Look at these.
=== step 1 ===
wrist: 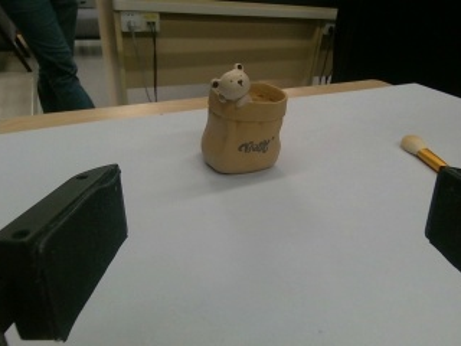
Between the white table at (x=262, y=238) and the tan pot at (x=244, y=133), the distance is 102 mm.
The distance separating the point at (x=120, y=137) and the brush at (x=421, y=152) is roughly 369 mm.
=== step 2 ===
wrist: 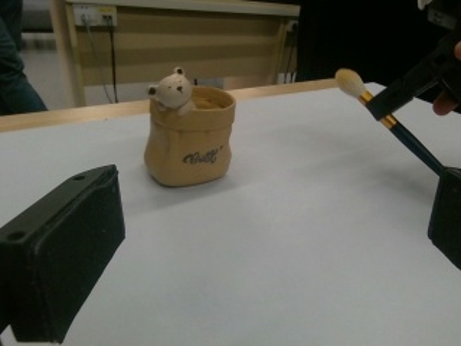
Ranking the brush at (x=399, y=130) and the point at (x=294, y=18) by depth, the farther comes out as the point at (x=294, y=18).
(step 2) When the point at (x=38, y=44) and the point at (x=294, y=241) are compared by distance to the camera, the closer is the point at (x=294, y=241).
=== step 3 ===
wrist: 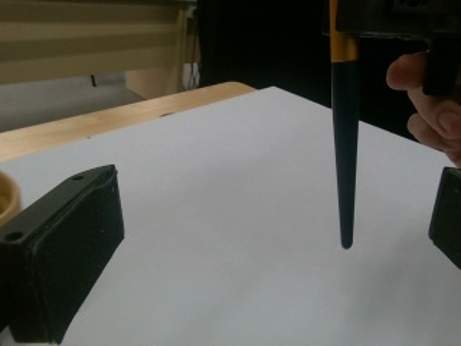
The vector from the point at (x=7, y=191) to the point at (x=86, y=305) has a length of 86 mm.
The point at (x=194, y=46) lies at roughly 1851 mm from the camera.
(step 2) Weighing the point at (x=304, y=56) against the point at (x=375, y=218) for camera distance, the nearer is the point at (x=375, y=218).
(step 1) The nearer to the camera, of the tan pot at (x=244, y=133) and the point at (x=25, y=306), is the point at (x=25, y=306).
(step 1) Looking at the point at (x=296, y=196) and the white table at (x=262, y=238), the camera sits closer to the white table at (x=262, y=238).
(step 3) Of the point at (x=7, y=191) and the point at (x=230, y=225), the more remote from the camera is the point at (x=230, y=225).
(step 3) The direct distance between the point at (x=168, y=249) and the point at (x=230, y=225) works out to 61 mm.
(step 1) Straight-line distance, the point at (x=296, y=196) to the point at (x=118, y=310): 179 mm.
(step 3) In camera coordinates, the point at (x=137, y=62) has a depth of 1718 mm.
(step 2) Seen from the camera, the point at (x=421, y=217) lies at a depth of 295 mm.
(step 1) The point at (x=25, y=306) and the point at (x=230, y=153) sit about 249 mm from each other.
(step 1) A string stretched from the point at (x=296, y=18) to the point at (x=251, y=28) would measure 263 mm.
